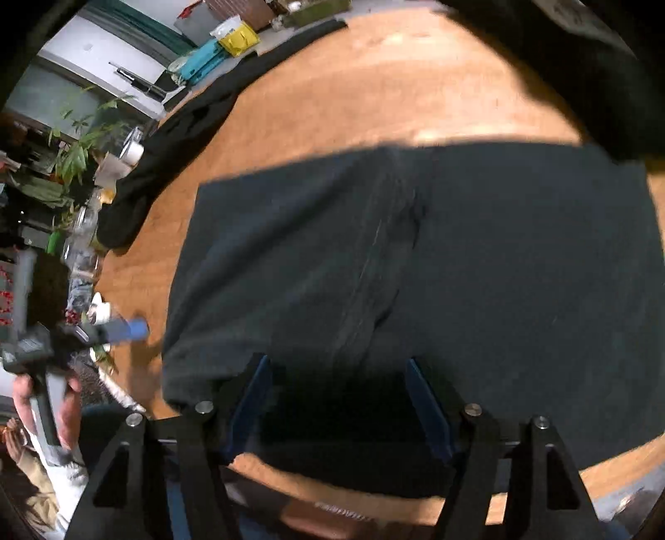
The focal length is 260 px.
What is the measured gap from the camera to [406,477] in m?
0.130

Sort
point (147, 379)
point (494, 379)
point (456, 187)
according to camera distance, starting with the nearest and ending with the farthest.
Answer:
point (494, 379)
point (456, 187)
point (147, 379)

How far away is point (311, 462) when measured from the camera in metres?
0.155

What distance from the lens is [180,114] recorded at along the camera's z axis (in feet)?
1.011

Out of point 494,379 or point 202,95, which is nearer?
point 494,379

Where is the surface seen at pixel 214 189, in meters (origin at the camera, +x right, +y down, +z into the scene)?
(-0.133, -0.106, 0.248)

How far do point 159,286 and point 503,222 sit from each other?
386 millimetres

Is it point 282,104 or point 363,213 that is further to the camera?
point 282,104

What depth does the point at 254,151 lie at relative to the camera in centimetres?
26.4

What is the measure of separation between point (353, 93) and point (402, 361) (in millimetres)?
277

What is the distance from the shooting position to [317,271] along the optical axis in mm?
180

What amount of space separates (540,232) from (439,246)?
80 millimetres

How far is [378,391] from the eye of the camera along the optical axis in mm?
151

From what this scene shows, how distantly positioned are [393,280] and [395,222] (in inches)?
1.58

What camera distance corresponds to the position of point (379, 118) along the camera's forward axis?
20.8 cm

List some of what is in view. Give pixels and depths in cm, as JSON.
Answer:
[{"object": "long black garment", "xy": [174, 137], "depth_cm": 29.5}, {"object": "round wooden table", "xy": [374, 83], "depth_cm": 22.1}, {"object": "dark grey garment", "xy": [415, 270], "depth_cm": 16.1}]

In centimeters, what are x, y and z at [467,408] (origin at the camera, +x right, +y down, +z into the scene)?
(4.6, 4.2, 7.1)

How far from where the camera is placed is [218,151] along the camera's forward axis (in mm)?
296
